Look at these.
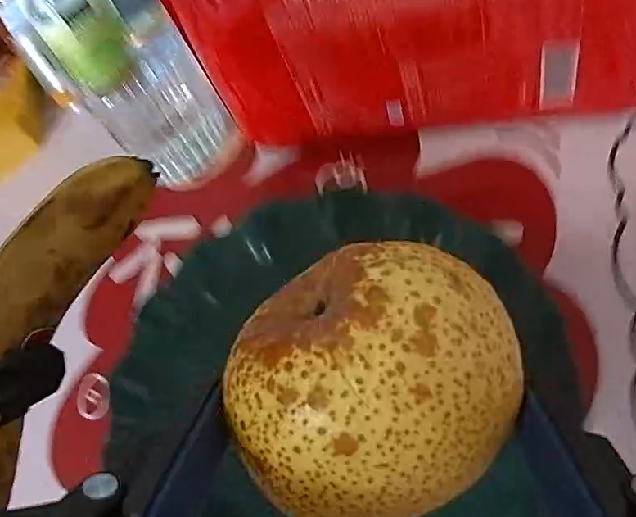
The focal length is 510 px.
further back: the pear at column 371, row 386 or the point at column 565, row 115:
The point at column 565, row 115.
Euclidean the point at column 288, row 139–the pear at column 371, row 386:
0.252 m.
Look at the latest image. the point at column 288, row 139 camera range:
0.317 m.
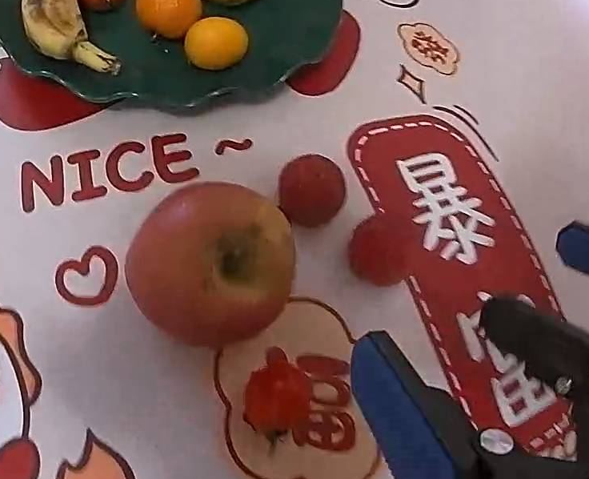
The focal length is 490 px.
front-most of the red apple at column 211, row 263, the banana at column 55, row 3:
The red apple.
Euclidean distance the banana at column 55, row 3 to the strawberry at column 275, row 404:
0.237 m.
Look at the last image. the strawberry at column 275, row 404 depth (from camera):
0.177 m.
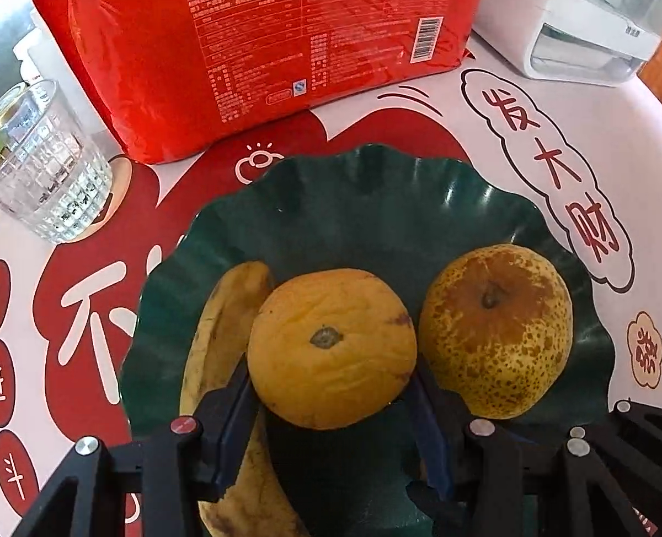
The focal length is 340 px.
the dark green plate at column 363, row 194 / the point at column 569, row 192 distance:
0.159 m.
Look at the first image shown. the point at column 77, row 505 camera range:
0.071 m.
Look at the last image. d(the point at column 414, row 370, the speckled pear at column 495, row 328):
0.031 m.
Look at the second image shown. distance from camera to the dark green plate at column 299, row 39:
0.280 m.
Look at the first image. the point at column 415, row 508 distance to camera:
0.093 m.
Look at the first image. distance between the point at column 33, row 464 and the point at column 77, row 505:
0.270 m.
